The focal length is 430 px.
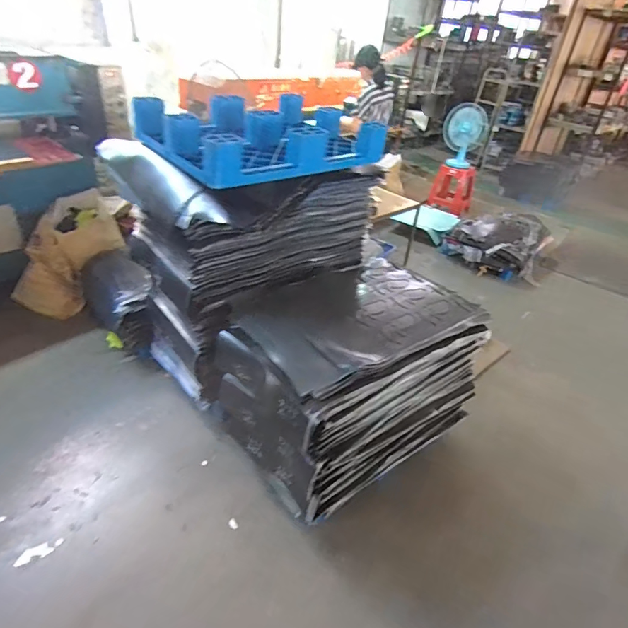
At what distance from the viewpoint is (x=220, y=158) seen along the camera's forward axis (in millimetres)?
1284

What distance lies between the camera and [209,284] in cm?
166.1

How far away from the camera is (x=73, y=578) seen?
1.44 metres

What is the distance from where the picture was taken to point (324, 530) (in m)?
1.59

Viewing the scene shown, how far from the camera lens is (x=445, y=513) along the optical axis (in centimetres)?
177.1

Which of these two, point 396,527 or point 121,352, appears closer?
point 396,527

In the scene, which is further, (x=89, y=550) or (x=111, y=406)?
(x=111, y=406)

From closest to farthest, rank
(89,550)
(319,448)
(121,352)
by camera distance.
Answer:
(319,448), (89,550), (121,352)

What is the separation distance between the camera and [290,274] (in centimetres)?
187.5

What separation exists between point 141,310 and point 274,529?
123.9 centimetres

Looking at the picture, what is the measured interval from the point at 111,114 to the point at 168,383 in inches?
61.94

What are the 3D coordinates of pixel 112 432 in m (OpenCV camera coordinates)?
(-0.919, 0.541, 1.943)

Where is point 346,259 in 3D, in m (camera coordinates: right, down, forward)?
(0.158, -0.264, 2.048)

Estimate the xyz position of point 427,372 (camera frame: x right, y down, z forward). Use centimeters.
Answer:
(43.6, 22.4, 163.3)

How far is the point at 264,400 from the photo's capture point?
145.2cm

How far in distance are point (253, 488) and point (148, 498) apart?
1.375 ft

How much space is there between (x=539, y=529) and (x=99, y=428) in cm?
197.6

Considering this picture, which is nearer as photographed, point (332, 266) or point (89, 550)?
point (89, 550)

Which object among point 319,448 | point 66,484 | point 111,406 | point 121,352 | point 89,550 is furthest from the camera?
point 121,352

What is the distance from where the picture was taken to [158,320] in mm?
2113

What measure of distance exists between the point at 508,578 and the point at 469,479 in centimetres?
63.2

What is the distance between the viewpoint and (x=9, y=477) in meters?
1.76

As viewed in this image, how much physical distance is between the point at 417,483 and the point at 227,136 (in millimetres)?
1657
